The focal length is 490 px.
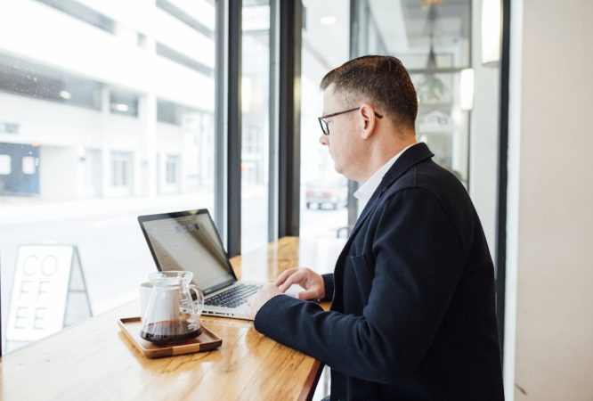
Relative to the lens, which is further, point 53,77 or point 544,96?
point 544,96

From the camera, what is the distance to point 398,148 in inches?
47.0

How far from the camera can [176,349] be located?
3.38 ft

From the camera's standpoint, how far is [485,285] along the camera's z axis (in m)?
1.05

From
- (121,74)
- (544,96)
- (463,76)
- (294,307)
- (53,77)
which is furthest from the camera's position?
(463,76)

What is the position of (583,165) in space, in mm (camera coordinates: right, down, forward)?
(1284, -157, 2191)

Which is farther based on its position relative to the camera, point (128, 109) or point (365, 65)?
point (128, 109)

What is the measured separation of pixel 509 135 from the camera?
2408 mm

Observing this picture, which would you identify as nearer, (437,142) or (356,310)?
(356,310)

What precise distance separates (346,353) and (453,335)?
0.24m

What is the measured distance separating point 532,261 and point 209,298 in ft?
5.16

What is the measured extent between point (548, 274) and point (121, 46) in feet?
6.66

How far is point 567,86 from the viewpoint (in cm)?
219

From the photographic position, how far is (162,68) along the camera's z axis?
1.87 meters

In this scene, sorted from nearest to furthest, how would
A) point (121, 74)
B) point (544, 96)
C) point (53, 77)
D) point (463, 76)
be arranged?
point (53, 77), point (121, 74), point (544, 96), point (463, 76)

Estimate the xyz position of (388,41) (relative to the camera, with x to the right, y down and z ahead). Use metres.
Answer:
(0.71, -1.23, 3.80)

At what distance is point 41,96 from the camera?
1.30 m

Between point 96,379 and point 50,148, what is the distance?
27.3 inches

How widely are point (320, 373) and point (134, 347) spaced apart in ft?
1.36

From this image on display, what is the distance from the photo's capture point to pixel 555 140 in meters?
2.20

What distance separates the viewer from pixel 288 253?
8.23ft

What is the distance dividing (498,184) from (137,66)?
180cm

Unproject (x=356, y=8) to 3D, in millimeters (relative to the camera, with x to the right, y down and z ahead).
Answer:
(459, -1465, 3742)
